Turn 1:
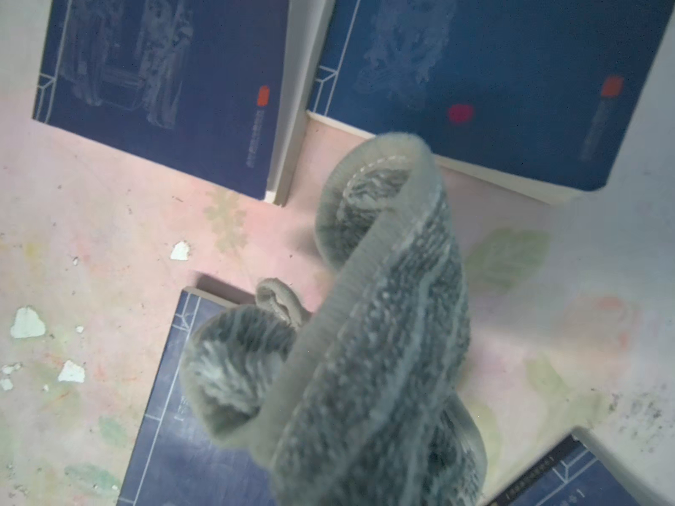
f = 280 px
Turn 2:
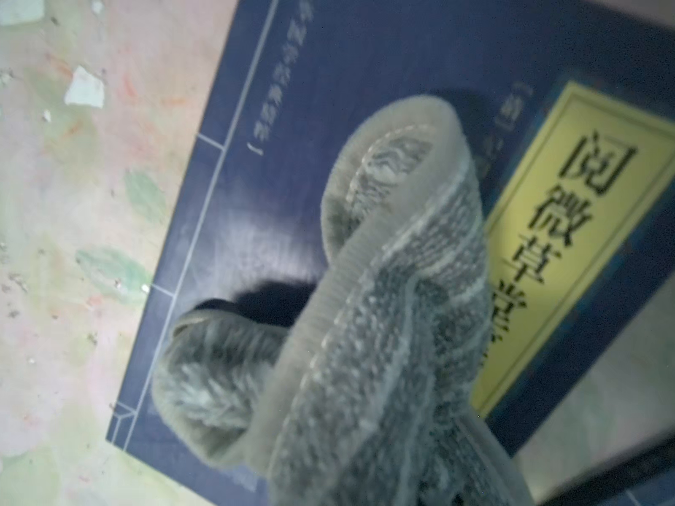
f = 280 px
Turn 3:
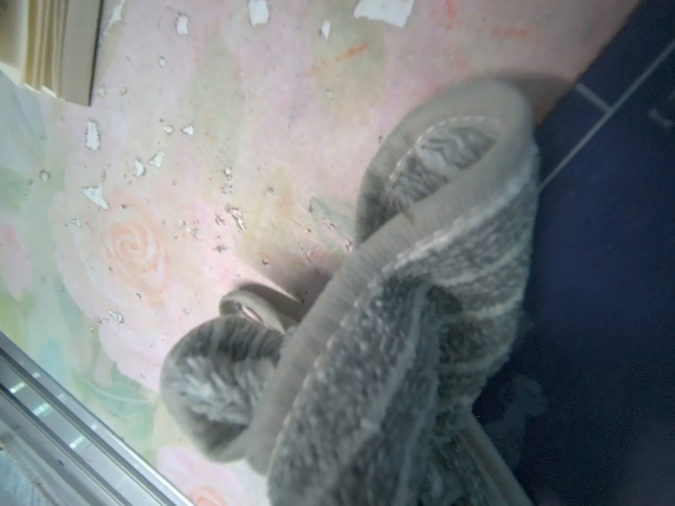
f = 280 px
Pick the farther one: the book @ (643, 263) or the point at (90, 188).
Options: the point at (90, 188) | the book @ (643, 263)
the point at (90, 188)
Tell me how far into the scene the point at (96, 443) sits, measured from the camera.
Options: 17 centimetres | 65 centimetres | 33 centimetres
17 centimetres
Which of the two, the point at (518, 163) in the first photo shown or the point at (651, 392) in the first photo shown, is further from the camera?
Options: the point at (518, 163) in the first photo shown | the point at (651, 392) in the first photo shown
the point at (651, 392) in the first photo shown
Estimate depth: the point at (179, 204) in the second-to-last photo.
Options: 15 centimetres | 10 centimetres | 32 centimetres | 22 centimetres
10 centimetres
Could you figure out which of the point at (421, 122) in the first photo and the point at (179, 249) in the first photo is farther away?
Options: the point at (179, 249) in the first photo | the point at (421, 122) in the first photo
the point at (179, 249) in the first photo
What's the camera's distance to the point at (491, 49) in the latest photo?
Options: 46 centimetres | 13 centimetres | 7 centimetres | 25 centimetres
7 centimetres
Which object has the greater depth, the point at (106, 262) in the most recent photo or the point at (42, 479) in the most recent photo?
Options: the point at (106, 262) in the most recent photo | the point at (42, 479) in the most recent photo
the point at (42, 479) in the most recent photo
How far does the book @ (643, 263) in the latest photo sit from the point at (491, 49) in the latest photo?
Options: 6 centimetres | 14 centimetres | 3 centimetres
6 centimetres
